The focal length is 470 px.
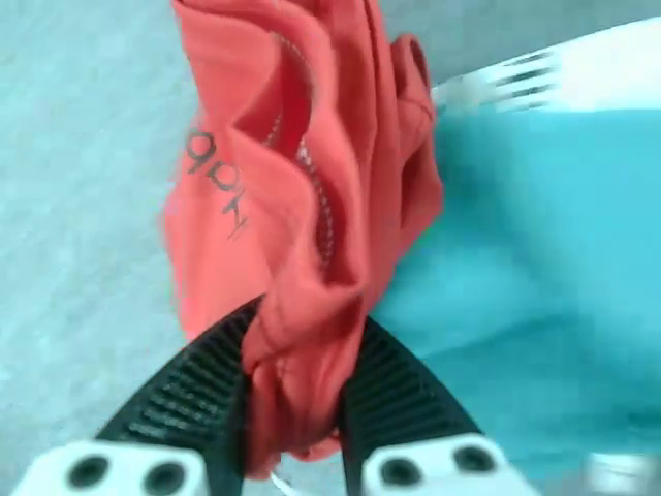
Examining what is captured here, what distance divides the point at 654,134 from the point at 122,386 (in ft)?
0.949

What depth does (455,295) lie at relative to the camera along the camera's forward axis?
0.661ft

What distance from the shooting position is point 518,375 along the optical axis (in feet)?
0.680

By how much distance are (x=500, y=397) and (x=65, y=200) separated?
253 mm

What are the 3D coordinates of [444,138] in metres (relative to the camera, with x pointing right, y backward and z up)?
(0.050, -0.194, 0.043)

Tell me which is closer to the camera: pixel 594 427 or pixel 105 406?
pixel 594 427

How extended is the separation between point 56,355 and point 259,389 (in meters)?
0.239

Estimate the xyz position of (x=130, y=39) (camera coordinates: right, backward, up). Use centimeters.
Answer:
(-10.5, -25.6, 11.0)

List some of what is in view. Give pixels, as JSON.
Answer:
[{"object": "crumpled red cotton shirt", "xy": [301, 155]}]

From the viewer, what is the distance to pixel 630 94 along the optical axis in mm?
168

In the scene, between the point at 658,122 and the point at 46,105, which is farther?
the point at 46,105

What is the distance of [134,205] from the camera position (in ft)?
0.871

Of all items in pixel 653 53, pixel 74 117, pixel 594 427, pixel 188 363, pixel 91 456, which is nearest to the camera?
pixel 91 456

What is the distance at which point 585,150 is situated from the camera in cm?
17.8

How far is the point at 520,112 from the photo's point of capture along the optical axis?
0.183 meters

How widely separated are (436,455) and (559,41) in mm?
217

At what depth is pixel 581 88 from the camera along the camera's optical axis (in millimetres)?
174

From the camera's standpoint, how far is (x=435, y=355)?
0.664 ft
